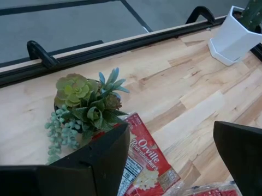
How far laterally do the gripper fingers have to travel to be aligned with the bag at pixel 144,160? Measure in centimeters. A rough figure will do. left: 3 centimeters
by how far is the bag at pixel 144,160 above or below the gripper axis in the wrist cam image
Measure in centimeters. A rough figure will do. down: 16 centimeters
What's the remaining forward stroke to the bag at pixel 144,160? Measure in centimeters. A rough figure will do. approximately 17 centimeters
